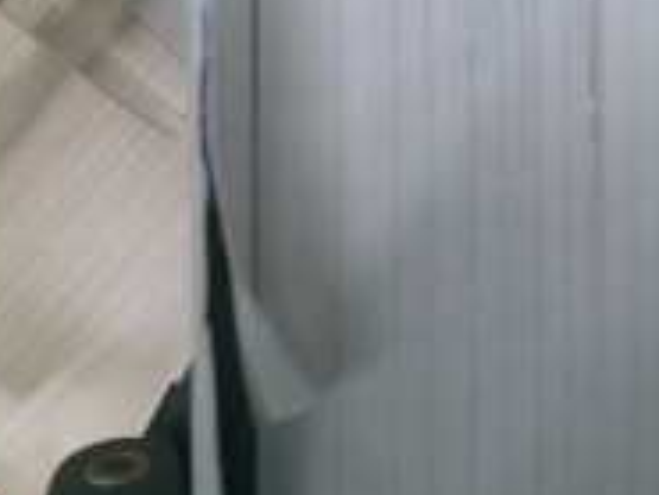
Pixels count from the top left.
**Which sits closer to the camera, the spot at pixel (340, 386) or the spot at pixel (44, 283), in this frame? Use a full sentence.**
Looking at the spot at pixel (340, 386) and the spot at pixel (44, 283), what sits nearer the lens is the spot at pixel (340, 386).

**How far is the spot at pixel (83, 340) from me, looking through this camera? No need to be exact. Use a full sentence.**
The distance between the lens and the spot at pixel (83, 340) is 29 cm.

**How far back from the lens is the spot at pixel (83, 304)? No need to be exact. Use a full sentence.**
The spot at pixel (83, 304) sits 29 cm from the camera.

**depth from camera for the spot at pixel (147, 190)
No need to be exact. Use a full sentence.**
In camera coordinates, the spot at pixel (147, 190) has a depth of 29 cm.

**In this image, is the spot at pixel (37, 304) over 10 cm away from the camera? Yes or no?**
Yes.

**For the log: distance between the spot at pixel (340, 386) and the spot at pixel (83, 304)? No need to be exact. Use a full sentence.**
The direct distance between the spot at pixel (340, 386) and the spot at pixel (83, 304) works out to 24 cm.

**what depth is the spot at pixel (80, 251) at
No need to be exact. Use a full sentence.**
The spot at pixel (80, 251) is at a depth of 29 cm.

